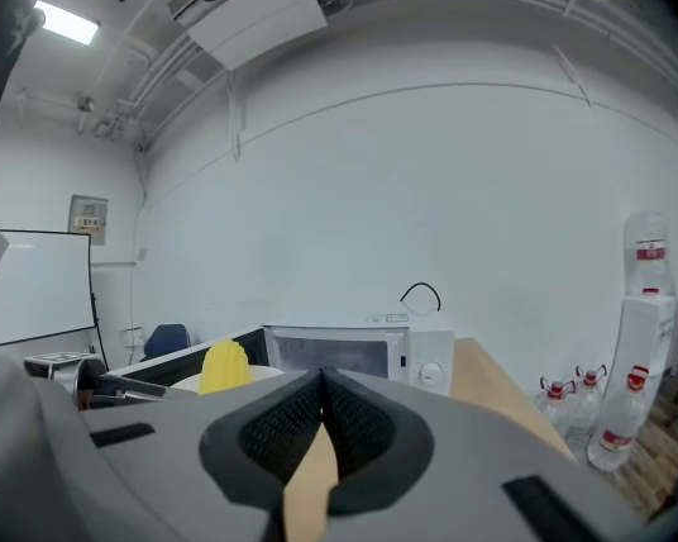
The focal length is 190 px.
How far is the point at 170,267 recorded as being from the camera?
1.335m

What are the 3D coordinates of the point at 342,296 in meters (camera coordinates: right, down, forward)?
(0.016, 0.128, 0.934)

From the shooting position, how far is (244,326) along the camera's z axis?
1.111 meters

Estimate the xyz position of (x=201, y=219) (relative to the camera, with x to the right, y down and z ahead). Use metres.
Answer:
(-1.016, -0.385, 1.195)

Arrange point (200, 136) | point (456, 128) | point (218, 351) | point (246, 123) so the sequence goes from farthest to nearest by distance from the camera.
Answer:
point (200, 136), point (246, 123), point (456, 128), point (218, 351)

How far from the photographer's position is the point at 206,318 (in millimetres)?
1212

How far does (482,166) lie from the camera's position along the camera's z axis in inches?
28.77

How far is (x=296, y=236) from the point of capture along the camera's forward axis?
0.989 m

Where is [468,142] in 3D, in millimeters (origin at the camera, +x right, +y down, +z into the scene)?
(643, -624, 738)

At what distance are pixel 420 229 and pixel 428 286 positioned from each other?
0.847 ft

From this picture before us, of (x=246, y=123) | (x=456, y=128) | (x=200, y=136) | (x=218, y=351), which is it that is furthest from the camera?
(x=200, y=136)

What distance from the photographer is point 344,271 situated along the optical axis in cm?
92.6

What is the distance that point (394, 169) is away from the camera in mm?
846

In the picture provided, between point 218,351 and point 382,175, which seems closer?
point 218,351

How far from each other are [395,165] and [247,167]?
91.2cm

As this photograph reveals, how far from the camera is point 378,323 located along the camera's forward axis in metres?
0.378

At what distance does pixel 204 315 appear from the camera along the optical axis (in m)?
1.219

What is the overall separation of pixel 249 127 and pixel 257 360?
1.460m

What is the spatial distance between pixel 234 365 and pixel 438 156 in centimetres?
106.9

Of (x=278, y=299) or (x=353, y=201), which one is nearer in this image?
(x=353, y=201)

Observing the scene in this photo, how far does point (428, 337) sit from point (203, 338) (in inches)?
62.47

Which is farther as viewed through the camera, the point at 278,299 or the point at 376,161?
the point at 278,299

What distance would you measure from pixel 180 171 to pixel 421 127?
75.74 inches
